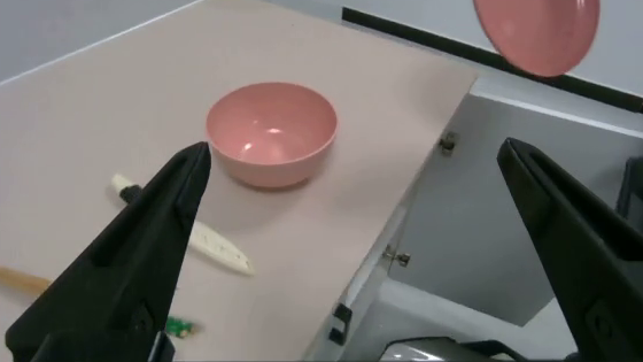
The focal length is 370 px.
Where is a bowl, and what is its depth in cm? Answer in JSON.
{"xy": [271, 121], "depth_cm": 47.7}
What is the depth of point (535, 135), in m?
0.634
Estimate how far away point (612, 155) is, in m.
0.602
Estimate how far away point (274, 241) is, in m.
0.384
